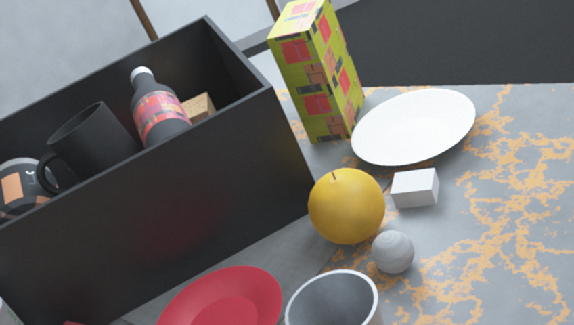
The camera depth at the mug located at column 88, row 145 is 79.4 centimetres.
The plate located at column 413, row 127 lies at roughly 89.4 centimetres from the camera.
The range from the camera to the block located at column 415, row 188 is 76.8 centimetres.
The picture puts the box located at column 317, row 69 at a depth of 87.9 centimetres.
Relative to the camera, the point at column 15, row 308 sits at a depth of 75.9 centimetres.
Relative to the camera, the point at column 208, row 51 sits at a depth of 101.6 centimetres.
The distance from the camera to the point at column 516, row 161 is 77.8 centimetres.
The distance separating the point at column 186, row 183 and the box located at column 317, row 69 is roughly 23.3 centimetres.
